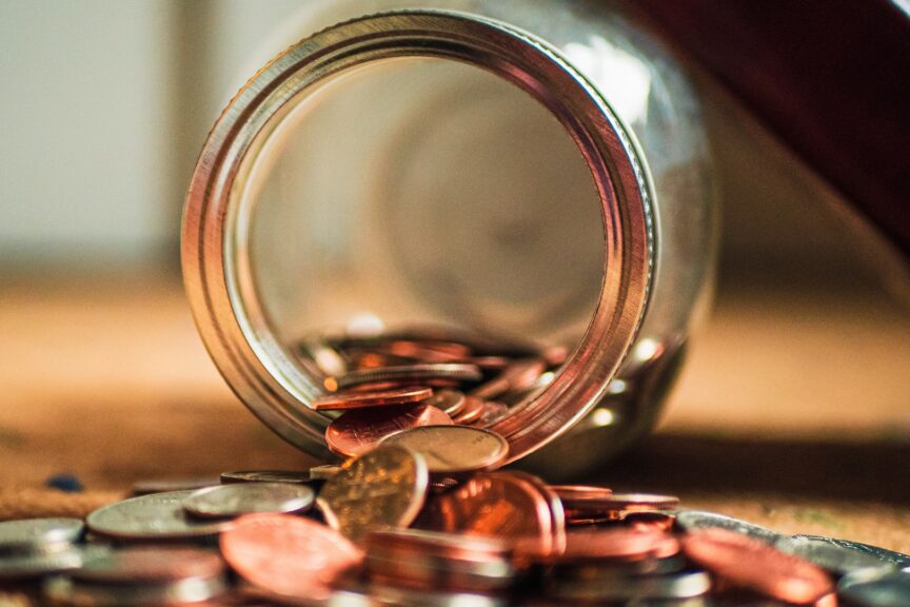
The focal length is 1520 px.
pixel x=507, y=505 distance from lens (centimetres):
21.6
distance between the stack of coins seen at x=3, y=551 and the silver coin seen at x=2, y=566 (centimetres):
0.3
the jar mouth seen at x=289, y=92 distance from the shiny gold coin seen at x=453, y=447 (centimetres):
6.5
camera range to the silver coin seen at x=2, y=566 (centimetres):
20.7
farther one between pixel x=837, y=141 and the stack of coins seen at x=3, y=551:
pixel x=837, y=141
lens-to-pixel x=745, y=66 distance (centimetres):
27.9
measured distance pixel x=745, y=66 to pixel x=598, y=343 (centimetres):
7.6
